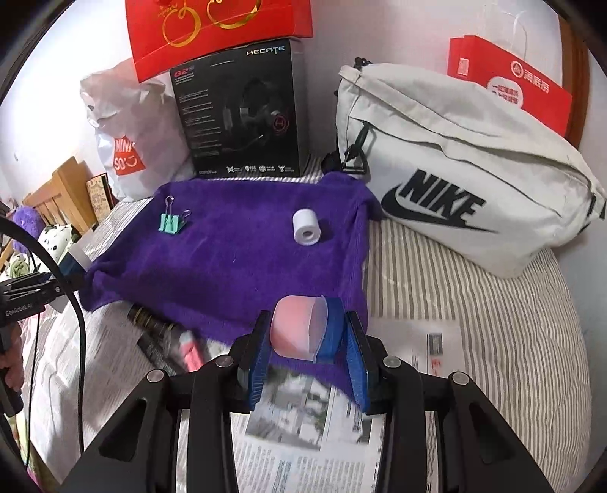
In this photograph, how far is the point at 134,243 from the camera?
276mm

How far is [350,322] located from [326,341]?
0.015 m

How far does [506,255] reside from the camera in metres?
0.193

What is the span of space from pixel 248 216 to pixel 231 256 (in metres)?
0.073

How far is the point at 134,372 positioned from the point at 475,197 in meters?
0.392

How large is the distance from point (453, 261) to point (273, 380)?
0.236 meters

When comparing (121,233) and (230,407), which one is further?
(121,233)

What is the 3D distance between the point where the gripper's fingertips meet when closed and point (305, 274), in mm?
111

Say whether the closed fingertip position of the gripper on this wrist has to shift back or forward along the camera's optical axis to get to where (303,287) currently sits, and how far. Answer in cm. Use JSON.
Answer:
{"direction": "forward", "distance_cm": 9.8}

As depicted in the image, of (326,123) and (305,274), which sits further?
(326,123)

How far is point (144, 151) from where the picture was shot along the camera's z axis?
0.294 meters

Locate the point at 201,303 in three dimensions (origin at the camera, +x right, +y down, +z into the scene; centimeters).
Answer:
(-11.1, 4.8, 22.0)

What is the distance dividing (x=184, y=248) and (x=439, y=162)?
31.9 cm

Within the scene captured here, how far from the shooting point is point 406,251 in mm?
258

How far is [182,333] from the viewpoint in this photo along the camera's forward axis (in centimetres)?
19.1

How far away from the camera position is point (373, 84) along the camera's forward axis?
0.196m

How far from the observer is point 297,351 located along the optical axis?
0.340 feet

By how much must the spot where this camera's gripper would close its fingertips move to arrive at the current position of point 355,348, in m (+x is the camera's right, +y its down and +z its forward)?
(0.018, -0.001, -0.043)

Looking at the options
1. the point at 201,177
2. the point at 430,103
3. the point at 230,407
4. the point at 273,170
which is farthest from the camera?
the point at 201,177

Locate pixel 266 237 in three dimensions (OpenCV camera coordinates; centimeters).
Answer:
(-5.1, -2.5, 27.7)

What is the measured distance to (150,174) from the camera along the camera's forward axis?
339 mm

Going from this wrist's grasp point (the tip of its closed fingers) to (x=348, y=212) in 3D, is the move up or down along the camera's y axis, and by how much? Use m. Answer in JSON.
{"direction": "up", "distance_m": 0.090}

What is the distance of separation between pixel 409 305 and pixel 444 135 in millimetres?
189

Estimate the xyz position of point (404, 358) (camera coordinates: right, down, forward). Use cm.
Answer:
(8.1, 8.5, 17.3)

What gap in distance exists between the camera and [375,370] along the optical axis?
70mm

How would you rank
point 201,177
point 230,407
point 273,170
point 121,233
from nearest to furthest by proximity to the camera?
point 230,407 → point 121,233 → point 273,170 → point 201,177
